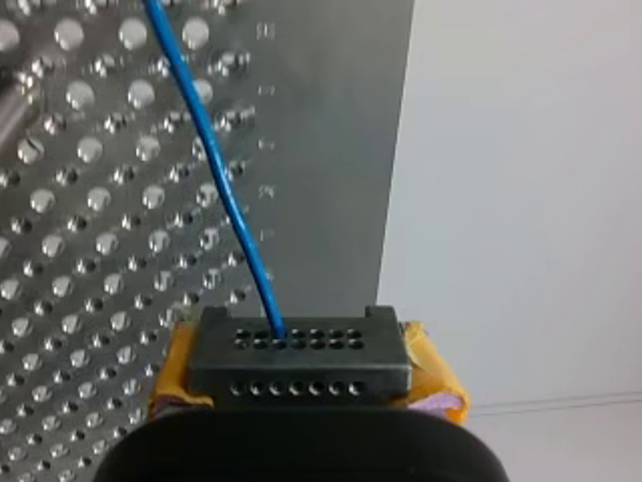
The estimated depth of pixel (608, 189) from the camera is 106 cm.
The estimated depth of pixel (219, 89) from the camera is 21 cm.
The estimated depth of pixel (269, 163) from the camera is 23 cm.
The estimated depth of pixel (470, 280) from the camera is 114 cm.
The estimated depth of pixel (518, 223) from the camera is 107 cm.
The estimated depth of pixel (87, 185) from the camera is 22 cm.
The estimated depth of pixel (285, 304) from the camera is 26 cm.
The actual distance between pixel (470, 280) and pixel (269, 163) is close to 96 cm.
